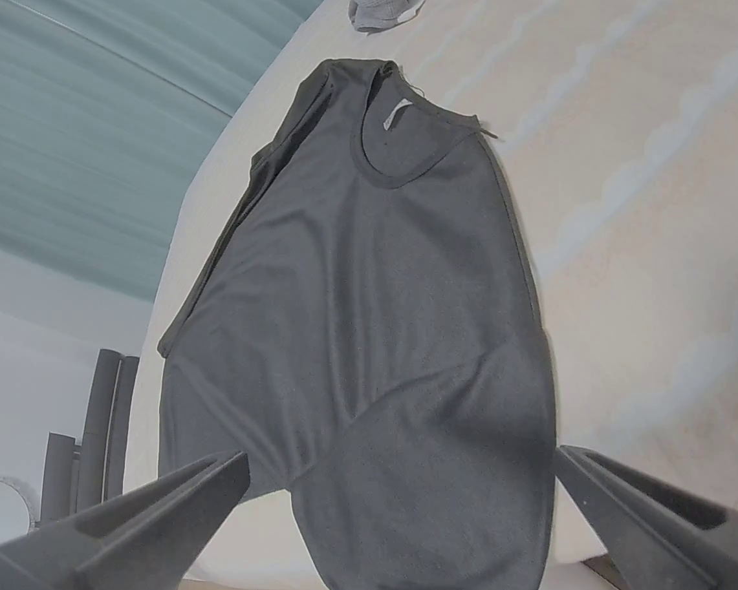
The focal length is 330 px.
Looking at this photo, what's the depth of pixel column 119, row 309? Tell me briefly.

Depth: 2.176 meters.

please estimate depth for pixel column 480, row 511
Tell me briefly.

About 0.119 meters.

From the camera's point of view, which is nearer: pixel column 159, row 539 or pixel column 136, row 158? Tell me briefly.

Should be pixel column 159, row 539.

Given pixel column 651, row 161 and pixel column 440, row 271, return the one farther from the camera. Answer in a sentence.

I think pixel column 440, row 271.

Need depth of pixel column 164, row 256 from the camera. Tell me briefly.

Maybe 2.165 meters.

